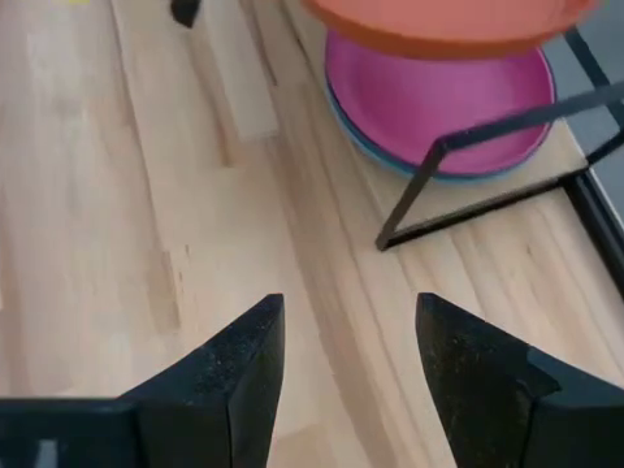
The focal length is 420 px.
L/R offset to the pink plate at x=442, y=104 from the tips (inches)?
3.7in right.

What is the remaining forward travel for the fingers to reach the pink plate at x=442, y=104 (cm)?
Approx. 27.5cm.

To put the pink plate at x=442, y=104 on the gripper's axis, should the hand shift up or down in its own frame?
Up.

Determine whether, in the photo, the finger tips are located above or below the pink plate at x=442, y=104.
Below.

